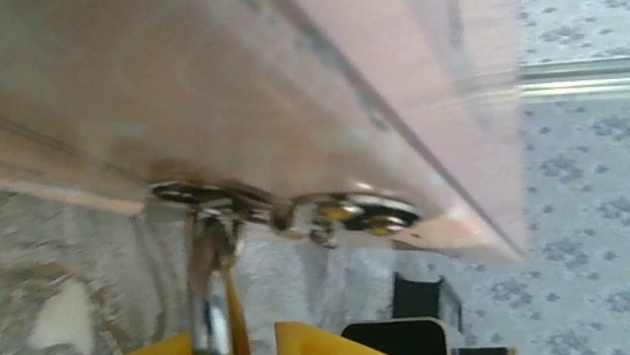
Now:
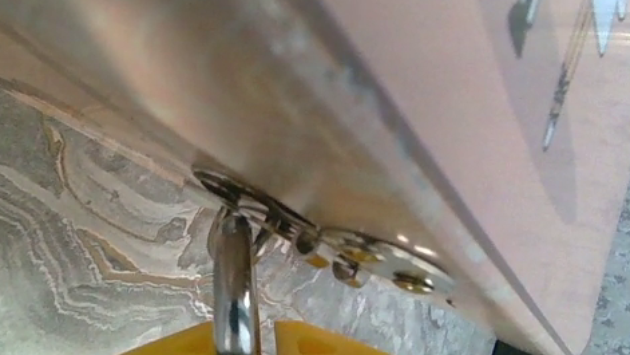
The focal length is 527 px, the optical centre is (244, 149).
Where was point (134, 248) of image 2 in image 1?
out of view
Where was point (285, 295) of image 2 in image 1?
out of view
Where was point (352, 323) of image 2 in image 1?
out of view
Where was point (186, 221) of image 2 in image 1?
out of view
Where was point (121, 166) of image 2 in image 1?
out of view
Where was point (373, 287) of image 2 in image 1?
out of view
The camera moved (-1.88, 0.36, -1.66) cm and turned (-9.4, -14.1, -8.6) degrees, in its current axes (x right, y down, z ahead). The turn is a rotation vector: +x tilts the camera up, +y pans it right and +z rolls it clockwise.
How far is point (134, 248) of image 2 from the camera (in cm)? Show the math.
Match in image 1: out of view, so can't triangulate
Depth by eye ≈ 12.9 cm
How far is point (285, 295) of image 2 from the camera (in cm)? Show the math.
Match in image 1: out of view, so can't triangulate
Depth by eye ≈ 18.5 cm
